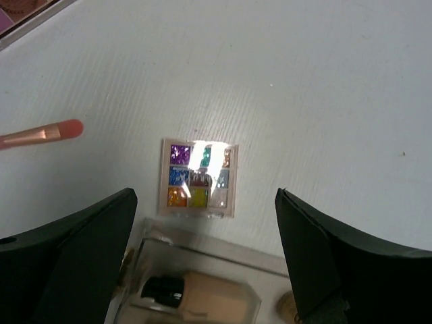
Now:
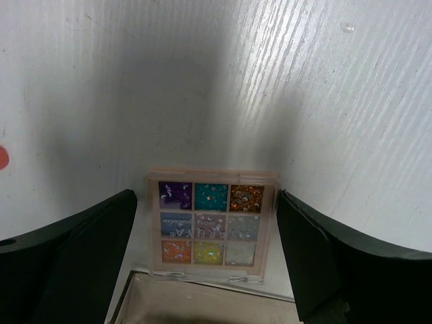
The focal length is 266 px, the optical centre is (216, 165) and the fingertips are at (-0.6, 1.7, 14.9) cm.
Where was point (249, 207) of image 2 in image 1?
[223, 164]
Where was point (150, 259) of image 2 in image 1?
[158, 204]
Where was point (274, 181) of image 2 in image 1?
[236, 148]
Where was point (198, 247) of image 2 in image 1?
[191, 194]
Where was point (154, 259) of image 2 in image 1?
[162, 204]
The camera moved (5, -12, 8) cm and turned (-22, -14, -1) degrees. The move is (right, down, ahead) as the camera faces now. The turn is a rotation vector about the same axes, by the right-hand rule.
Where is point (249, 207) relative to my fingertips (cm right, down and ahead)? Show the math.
Match in image 1: (223, 164)
Lens distortion: small
Without the rotation = (223, 164) rotated by (22, 14, 1) degrees = (295, 54)
Parallax in y = 54 - 207 = -153 px
Pixels from centre = 54 - 165 = -111 px
Depth = (focal length * move down - pixels from centre * move ahead) / parallax = (266 * (-12) - (-111) * 8) / (-153) = (-3192 - (-888)) / (-153) = -2304 / (-153) = 15.1 cm
Right of the camera = (x - centre x) * depth / focal length = (249 - 216) * 15.1 / 266 = 1.9 cm
Down from the camera = (y - centre y) * depth / focal length = (207 - 165) * 15.1 / 266 = 2.4 cm
Offset = (right, down, depth) - fingertips = (1.9, 2.4, 15.1) - (-0.6, 1.7, 14.9) = (2.5, 0.7, 0.2) cm
Is that point where the fingertips would close? maybe
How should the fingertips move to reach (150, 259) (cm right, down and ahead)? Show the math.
Match in image 1: (158, 204)
Lens distortion: small
Without the rotation = (158, 204) rotated by (22, 14, 1) degrees = (224, 100)
Parallax in y = 100 - 259 = -159 px
Pixels from centre = 100 - 165 = -65 px
Depth = (focal length * move down - pixels from centre * move ahead) / parallax = (266 * (-12) - (-65) * 8) / (-159) = (-3192 - (-520)) / (-159) = -2672 / (-159) = 16.8 cm
Right of the camera = (x - centre x) * depth / focal length = (150 - 216) * 16.8 / 266 = -4.2 cm
Down from the camera = (y - centre y) * depth / focal length = (259 - 165) * 16.8 / 266 = 5.9 cm
Offset = (right, down, depth) - fingertips = (-4.2, 5.9, 16.8) - (-0.6, 1.7, 14.9) = (-3.6, 4.2, 1.9) cm
Is that point where the fingertips would close? no
